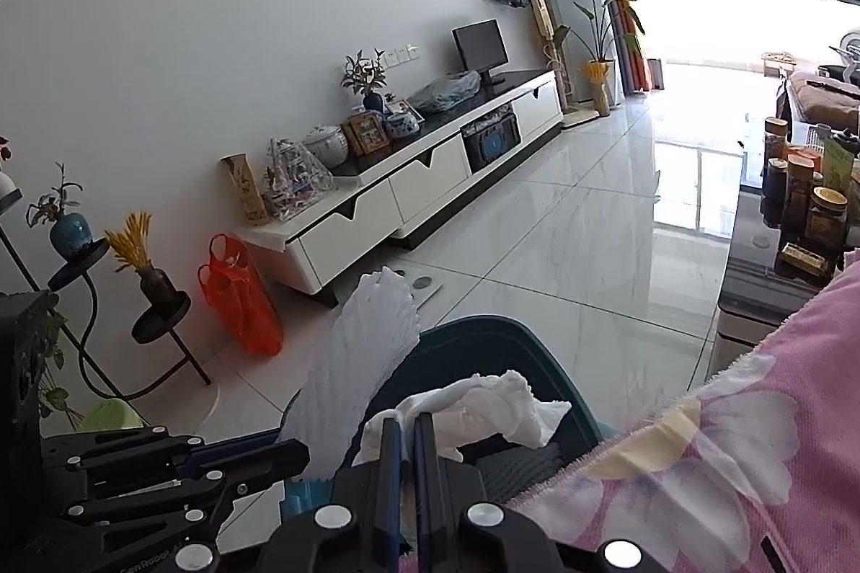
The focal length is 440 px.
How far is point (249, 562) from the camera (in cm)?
7.1
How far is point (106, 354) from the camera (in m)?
1.34
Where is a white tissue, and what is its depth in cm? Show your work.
Pixel: (372, 335)
Endpoints: (316, 355), (375, 392)
Apparent size = √((375 - 316)² + (392 - 355)²) = 70 px
Physical size ≈ 3.4 cm
Depth = focal length × physical size / apparent size = 440 × 3.4 / 70 = 21.4 cm
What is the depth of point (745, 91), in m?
2.45
